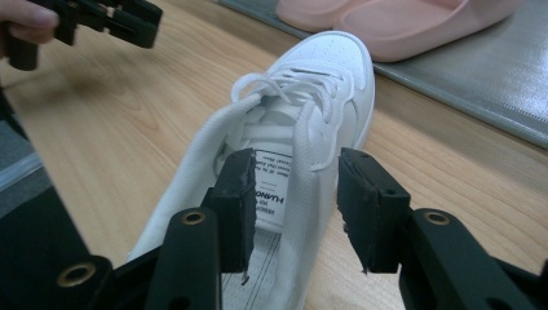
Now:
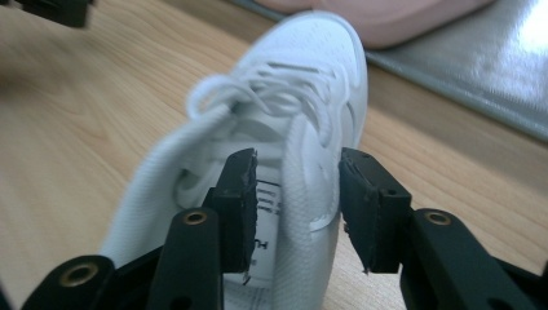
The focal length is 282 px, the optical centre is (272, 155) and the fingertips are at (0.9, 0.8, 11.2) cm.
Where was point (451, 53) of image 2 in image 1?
[454, 67]
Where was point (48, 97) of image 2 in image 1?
[114, 97]
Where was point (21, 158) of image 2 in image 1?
[93, 142]
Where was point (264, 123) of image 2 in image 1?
[284, 112]
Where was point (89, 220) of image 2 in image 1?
[144, 190]
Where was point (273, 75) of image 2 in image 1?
[294, 77]
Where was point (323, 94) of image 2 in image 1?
[331, 91]
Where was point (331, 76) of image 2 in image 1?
[339, 79]
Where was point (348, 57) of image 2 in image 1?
[356, 66]
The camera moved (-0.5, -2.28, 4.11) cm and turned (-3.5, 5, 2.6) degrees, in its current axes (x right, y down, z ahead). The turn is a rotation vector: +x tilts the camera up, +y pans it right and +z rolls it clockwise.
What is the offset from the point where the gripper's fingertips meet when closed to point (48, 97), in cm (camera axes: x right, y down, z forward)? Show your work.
In image 1: (114, 97)
Lens distortion: small
Corrected for the turn = (114, 97) rotated by (3.5, -5, -2.6) degrees = (74, 83)
Shift in x = 74 - 48 = 26 px
Pixels from centre = 74 - 272 = -198 px
Depth = (focal length · move right - pixels from centre · move ahead) / shift = (282 · (-0.5) - (-198) · 4.11) / 26 = (-141 - (-813.78)) / 26 = 672.78 / 26 = 25.9 cm
Right of the camera ≈ -20.9 cm
Down from the camera ≈ -5.4 cm
From the fingertips = (right, down, depth) - fingertips = (-20.9, -5.4, 25.9) - (0.9, 0.8, 11.2) = (-21.8, -6.2, 14.7) cm
Between the fingers? no
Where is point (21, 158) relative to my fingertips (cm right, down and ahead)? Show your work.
In image 1: (93, 142)
Lens distortion: small
Corrected for the turn = (93, 142) rotated by (3.5, -5, -2.6) degrees = (55, 133)
Shift in x = 55 - 21 = 34 px
Pixels from centre = 55 - 272 = -217 px
Depth = (focal length · move right - pixels from centre · move ahead) / shift = (282 · (-0.5) - (-217) · 4.11) / 34 = (-141 - (-891.87)) / 34 = 750.87 / 34 = 22.1 cm
Right of the camera ≈ -20.0 cm
Down from the camera ≈ 0.2 cm
From the fingertips = (right, down, depth) - fingertips = (-20.0, 0.2, 22.1) - (0.9, 0.8, 11.2) = (-20.9, -0.6, 10.9) cm
Between the fingers? no
